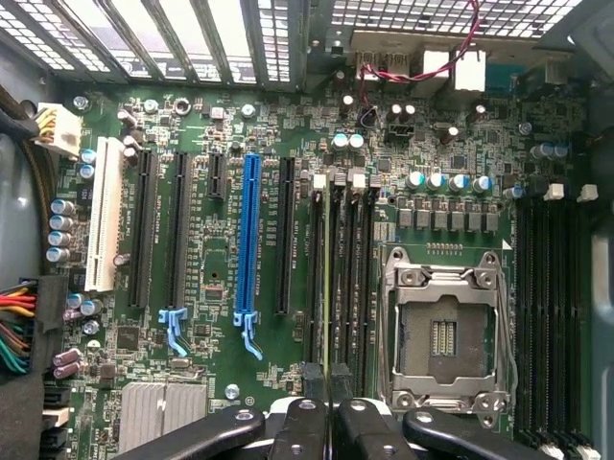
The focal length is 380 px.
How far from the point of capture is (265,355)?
0.22 metres

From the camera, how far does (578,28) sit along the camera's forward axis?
0.614ft

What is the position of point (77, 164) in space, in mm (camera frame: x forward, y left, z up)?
(225, 138, 42)

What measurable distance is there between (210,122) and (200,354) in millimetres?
139

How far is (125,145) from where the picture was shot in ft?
0.71

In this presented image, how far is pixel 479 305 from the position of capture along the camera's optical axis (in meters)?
0.22

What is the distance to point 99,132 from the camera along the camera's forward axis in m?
0.23

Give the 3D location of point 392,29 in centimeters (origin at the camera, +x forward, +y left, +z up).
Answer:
(19.9, -4.6, 10.9)

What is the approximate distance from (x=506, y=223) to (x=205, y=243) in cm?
18.3

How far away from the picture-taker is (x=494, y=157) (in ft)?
0.77

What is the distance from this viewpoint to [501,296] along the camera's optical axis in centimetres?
22.5

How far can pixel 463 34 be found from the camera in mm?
200

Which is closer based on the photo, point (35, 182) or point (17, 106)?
point (17, 106)

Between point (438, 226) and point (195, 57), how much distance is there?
0.548ft

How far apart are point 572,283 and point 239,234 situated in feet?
0.67

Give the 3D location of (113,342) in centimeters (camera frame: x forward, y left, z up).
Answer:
(21.9, 11.2, -6.3)

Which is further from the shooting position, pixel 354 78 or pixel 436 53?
pixel 354 78

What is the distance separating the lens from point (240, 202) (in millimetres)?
227

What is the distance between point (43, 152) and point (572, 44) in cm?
29.8

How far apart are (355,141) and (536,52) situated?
11.2 centimetres
